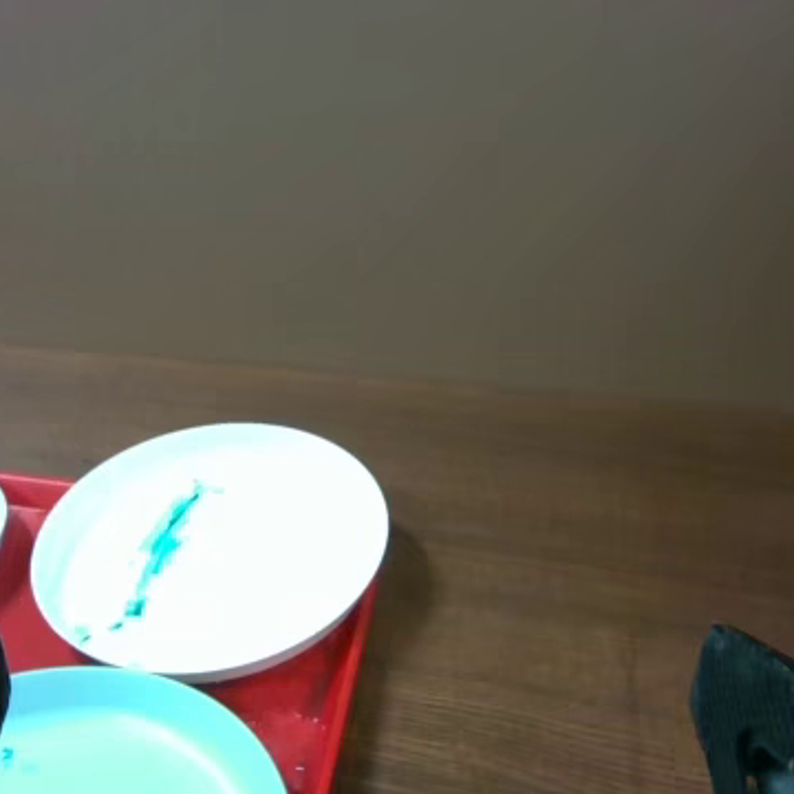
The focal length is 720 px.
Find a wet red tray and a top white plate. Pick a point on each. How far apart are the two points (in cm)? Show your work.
Wet red tray: pixel (292, 702), depth: about 30.9 cm
Top white plate: pixel (212, 543), depth: about 39.2 cm
Gap across the image: about 7.2 cm
Depth gap = 39.2 - 30.9 = 8.3 cm
Straight-line distance = sqrt(gap across the image^2 + depth gap^2) = sqrt(7.2^2 + 8.3^2) = 11.0 cm
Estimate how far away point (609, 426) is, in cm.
55.7
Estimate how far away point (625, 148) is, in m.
0.527
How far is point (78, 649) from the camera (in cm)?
31.4
